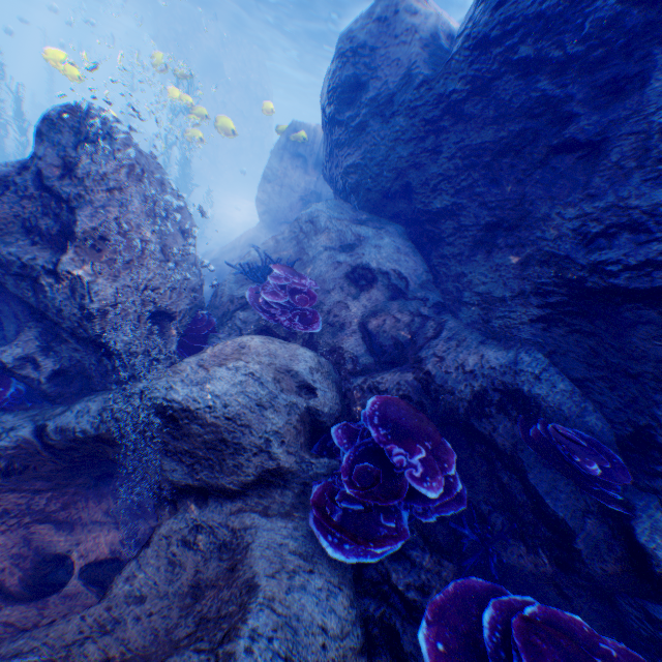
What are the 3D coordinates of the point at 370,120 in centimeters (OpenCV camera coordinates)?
(71, -377, 593)

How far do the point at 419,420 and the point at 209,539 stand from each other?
2.33 metres

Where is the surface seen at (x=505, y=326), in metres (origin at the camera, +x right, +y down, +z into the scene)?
(2.16, -0.06, 4.11)

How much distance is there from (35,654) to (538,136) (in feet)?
21.4

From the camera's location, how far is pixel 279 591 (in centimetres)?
244

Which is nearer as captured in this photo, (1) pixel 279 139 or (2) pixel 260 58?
(1) pixel 279 139

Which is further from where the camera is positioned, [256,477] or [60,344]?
[60,344]

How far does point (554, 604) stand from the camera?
316 centimetres

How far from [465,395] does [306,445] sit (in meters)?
1.98

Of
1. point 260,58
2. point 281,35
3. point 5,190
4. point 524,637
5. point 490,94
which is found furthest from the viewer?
point 260,58

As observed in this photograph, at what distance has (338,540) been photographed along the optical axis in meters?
2.87

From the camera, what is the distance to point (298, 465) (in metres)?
3.43

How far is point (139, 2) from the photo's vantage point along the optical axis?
29.3 meters

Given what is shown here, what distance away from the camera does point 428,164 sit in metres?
5.24

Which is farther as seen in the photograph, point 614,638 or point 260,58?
point 260,58

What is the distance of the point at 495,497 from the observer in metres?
3.75

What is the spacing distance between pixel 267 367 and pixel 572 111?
4436mm

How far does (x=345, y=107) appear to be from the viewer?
21.2ft

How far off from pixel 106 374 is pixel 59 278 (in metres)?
1.20

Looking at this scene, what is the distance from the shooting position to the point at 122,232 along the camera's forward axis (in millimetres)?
3986

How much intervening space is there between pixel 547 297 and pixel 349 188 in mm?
4332

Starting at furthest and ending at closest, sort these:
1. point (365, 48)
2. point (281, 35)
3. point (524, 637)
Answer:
1. point (281, 35)
2. point (365, 48)
3. point (524, 637)

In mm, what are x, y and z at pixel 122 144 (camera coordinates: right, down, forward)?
(-2465, -2208, 3914)
